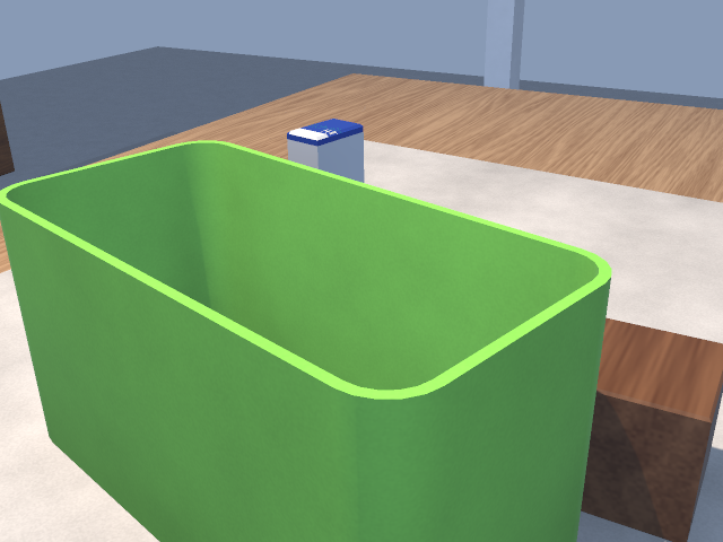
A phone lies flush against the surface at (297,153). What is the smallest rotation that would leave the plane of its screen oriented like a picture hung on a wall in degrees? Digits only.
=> 0
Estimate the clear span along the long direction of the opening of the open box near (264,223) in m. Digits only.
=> 0.14
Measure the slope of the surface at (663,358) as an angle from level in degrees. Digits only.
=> 0
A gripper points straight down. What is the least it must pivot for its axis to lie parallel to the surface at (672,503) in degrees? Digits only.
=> 0
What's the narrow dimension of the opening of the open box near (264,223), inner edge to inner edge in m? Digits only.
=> 0.07
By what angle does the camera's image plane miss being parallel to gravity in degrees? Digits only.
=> 25
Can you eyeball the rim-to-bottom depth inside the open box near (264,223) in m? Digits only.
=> 0.07
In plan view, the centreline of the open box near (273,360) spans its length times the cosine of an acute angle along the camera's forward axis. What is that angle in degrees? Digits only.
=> 45
